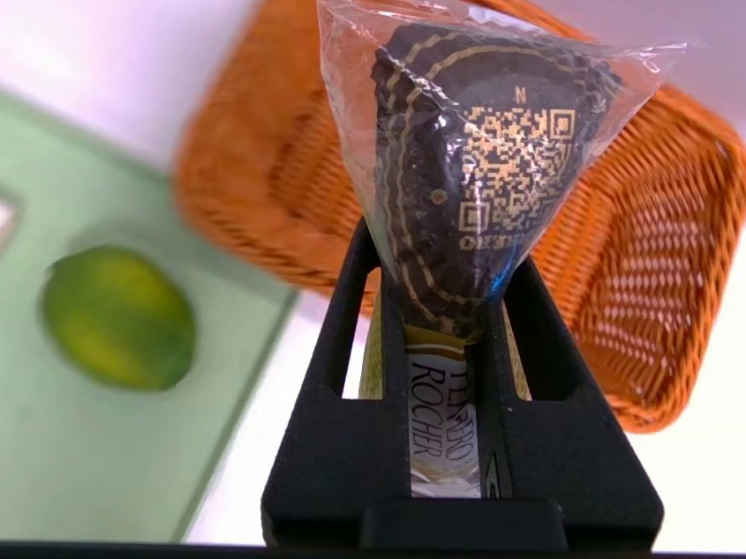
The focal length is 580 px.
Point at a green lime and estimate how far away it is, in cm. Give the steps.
Position in the image: (112, 301)
Opposite edges: (61, 260), (180, 379)
Apparent span = sqrt((180 - 61)^2 + (379 - 260)^2) = 168 px
Real span ≈ 8.2 cm
Distance from the camera = focal length * real span / apparent span = 580 * 8.2 / 168 = 28.3 cm
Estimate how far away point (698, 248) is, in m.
0.334
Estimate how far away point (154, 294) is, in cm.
28.1
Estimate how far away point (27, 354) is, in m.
0.314
